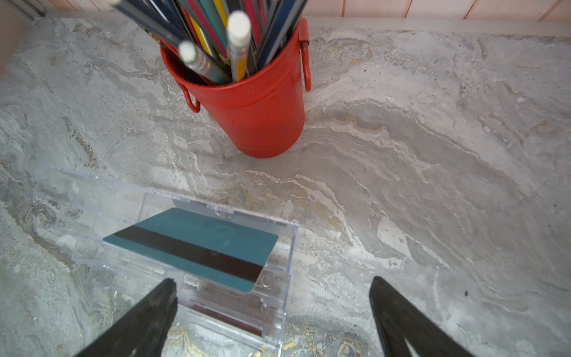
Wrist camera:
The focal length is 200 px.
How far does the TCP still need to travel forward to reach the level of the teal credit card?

2.0 centimetres

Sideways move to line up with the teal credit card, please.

Left 2.6 centimetres

